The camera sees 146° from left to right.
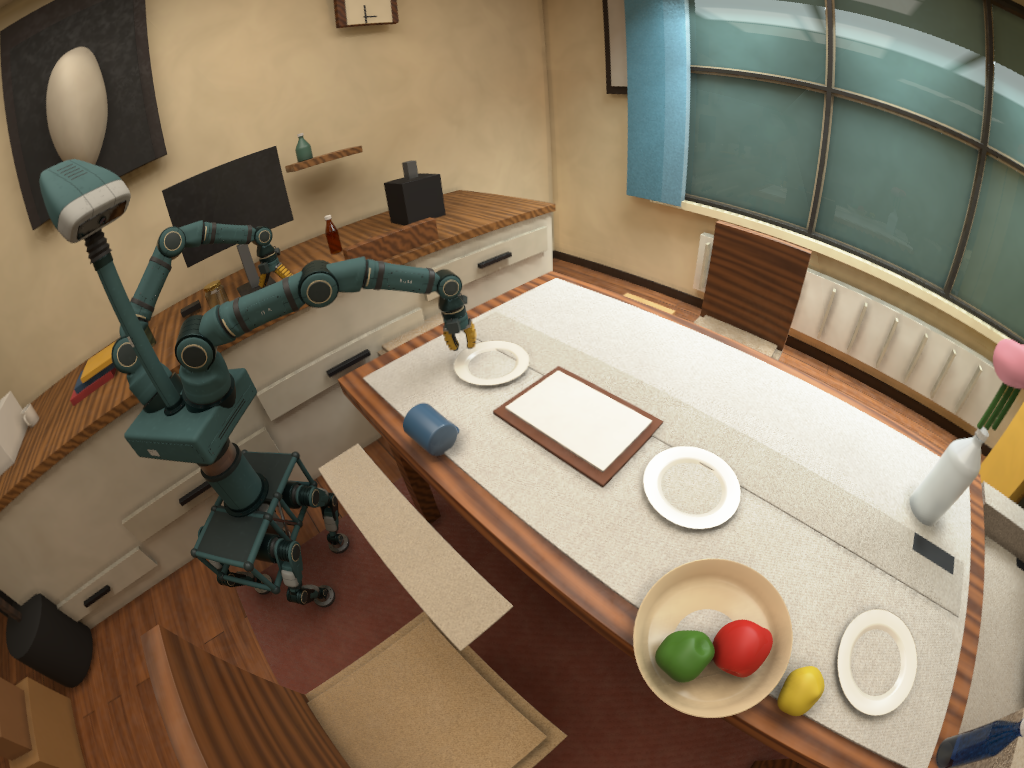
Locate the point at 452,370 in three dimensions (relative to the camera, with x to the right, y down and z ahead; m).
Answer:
(-0.172, -0.039, 1.149)

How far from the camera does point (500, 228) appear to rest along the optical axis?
2026 millimetres

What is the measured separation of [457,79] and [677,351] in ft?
8.225

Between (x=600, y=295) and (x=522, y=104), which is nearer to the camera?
(x=600, y=295)

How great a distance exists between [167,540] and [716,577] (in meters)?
2.143

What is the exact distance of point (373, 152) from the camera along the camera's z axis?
216.1cm

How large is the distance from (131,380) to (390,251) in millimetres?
1177

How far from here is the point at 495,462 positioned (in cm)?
87.3

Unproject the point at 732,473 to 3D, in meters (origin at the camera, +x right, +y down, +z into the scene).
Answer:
(0.483, 0.196, 0.774)

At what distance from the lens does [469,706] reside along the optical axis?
66.4cm

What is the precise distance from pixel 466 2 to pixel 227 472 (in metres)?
3.192

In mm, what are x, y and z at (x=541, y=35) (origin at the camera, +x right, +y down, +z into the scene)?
(248, -2926, 2467)

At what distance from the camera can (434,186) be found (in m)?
2.013

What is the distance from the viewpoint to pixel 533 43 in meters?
2.468

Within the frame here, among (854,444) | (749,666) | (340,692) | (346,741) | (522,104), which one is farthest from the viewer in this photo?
(522,104)

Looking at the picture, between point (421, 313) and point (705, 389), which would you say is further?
point (421, 313)

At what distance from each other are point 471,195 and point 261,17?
1858mm

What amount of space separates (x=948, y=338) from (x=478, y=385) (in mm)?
2840

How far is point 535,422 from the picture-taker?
0.937 metres

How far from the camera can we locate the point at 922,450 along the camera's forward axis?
716 millimetres

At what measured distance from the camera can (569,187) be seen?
3.263m

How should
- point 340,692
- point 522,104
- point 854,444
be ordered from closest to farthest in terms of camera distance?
point 340,692 → point 854,444 → point 522,104

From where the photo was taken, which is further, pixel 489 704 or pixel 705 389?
pixel 705 389
